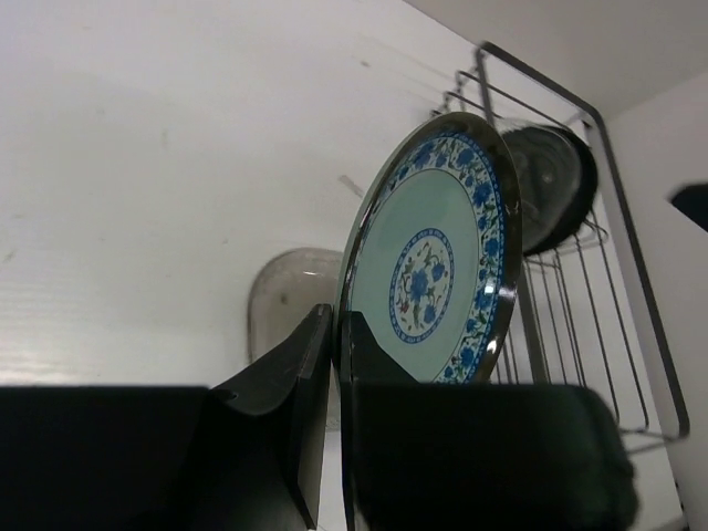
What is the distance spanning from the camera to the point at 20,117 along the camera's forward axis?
0.911ft

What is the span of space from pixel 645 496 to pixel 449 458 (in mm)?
725

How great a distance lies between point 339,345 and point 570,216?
370 millimetres

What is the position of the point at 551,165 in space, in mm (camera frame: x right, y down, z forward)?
(197, -104, 431)

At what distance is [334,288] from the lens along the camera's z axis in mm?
379

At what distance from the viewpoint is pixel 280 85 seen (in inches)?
16.26

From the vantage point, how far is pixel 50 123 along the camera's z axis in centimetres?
28.7

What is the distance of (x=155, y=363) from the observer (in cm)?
28.2

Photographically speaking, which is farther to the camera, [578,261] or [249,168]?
[578,261]

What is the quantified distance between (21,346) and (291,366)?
234 millimetres

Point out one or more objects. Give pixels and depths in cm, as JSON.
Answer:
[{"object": "black plate", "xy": [586, 180], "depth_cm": 41.1}]

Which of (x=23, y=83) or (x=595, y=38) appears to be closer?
(x=23, y=83)

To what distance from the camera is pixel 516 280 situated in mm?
234

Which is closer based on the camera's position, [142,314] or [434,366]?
[434,366]

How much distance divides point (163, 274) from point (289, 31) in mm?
291

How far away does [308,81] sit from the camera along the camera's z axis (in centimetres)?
43.5

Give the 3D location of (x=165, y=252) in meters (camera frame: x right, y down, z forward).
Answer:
(-0.133, -0.012, 0.306)

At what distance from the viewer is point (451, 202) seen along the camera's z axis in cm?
20.6
